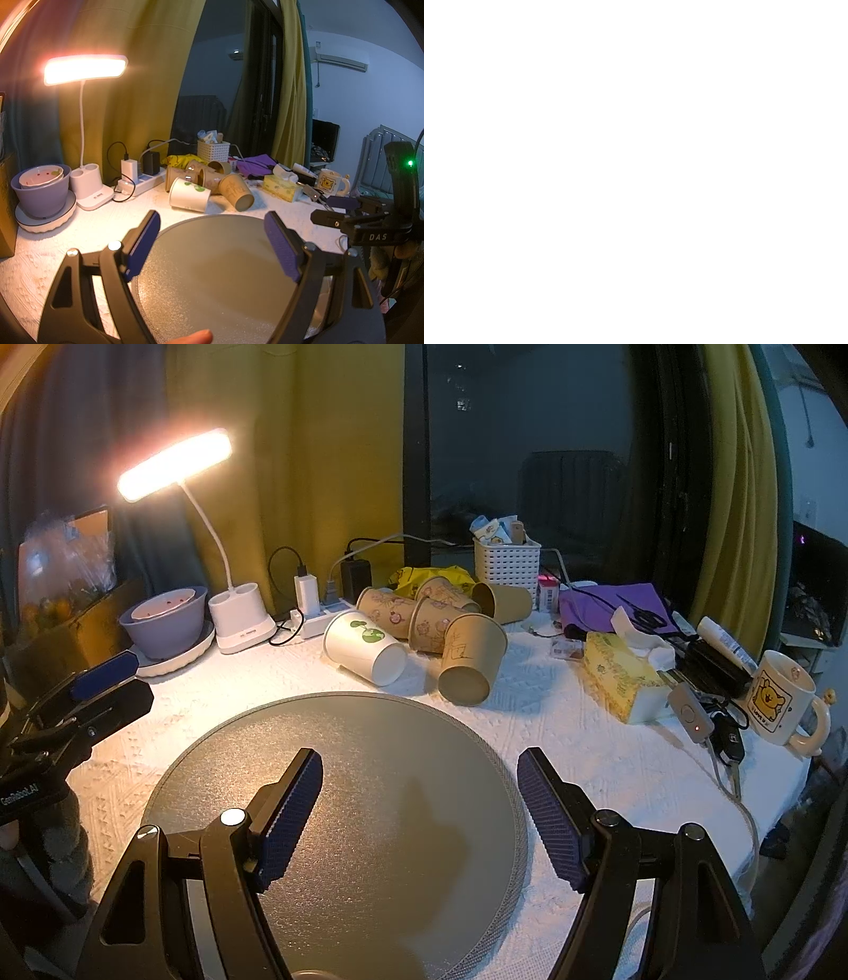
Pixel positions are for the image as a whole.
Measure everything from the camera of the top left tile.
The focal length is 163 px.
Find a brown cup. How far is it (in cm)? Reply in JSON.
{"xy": [236, 192], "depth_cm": 37.2}
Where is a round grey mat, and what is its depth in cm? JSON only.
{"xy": [225, 278], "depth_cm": 19.2}
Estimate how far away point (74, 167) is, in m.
0.30
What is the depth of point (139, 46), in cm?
31.8
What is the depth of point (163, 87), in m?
0.41
